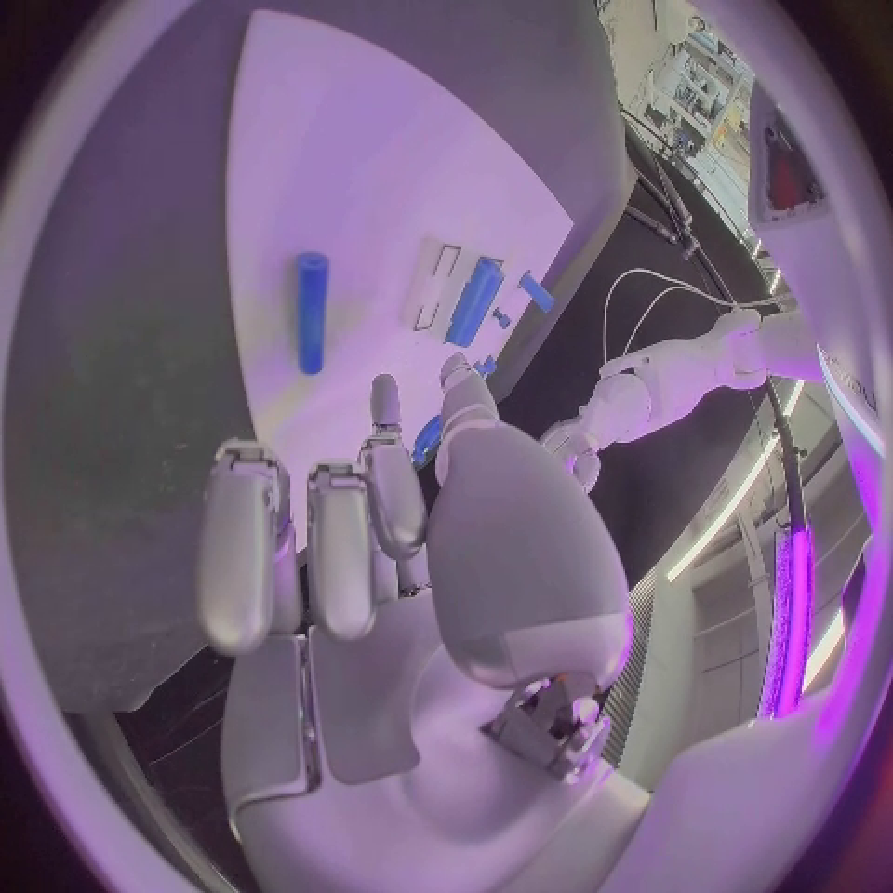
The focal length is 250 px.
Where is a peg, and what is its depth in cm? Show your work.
Pixel: (311, 311)
Edges: (312, 253), (312, 374)
Size in pixels = 374 − 253 = 121 px
Real size ≈ 4.9 cm
Distance = focal length × real size ÷ size in pixels = 250 × 4.9 ÷ 121 = 10.1 cm
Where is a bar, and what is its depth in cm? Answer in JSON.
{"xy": [473, 302], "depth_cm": 17.8}
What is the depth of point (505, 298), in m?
0.27
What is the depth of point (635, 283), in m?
0.51
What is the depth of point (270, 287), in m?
0.09
